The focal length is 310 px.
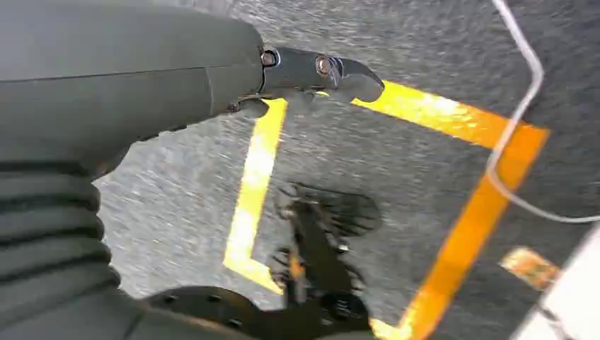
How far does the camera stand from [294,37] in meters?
0.443
